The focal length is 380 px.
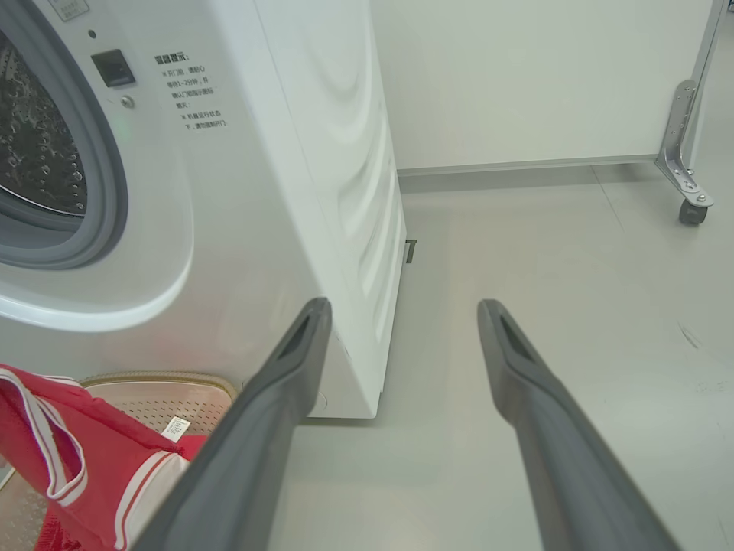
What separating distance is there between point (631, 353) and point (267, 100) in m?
0.593

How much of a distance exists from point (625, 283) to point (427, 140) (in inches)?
20.21

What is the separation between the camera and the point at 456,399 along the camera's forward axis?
0.543 meters

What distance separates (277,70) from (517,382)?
291mm

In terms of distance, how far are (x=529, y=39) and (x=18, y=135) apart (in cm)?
84.6

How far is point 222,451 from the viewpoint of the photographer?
6.6cm

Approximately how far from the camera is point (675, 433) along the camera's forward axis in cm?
43.9

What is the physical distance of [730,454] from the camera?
0.405 metres

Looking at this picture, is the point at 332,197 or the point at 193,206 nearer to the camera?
the point at 193,206

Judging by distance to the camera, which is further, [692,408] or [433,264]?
[433,264]

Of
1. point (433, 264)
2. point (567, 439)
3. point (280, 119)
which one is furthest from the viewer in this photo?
point (433, 264)

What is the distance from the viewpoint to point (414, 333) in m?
0.657

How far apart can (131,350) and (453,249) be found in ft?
2.020

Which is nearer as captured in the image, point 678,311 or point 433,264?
point 678,311

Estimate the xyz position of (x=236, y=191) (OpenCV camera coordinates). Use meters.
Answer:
(-0.100, -0.064, 0.292)

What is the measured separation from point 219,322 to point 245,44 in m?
0.262

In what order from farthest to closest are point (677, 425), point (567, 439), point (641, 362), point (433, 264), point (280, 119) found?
point (433, 264) → point (641, 362) → point (677, 425) → point (280, 119) → point (567, 439)

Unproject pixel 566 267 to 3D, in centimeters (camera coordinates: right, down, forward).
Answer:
(38.3, -1.8, 70.7)

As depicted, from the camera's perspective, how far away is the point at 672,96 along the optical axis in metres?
0.731

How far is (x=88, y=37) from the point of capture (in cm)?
25.5

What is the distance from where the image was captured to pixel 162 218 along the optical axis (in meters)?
0.342

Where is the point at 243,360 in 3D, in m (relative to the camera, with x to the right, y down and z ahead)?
(-0.150, 0.101, 0.447)

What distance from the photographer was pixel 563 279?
0.687m
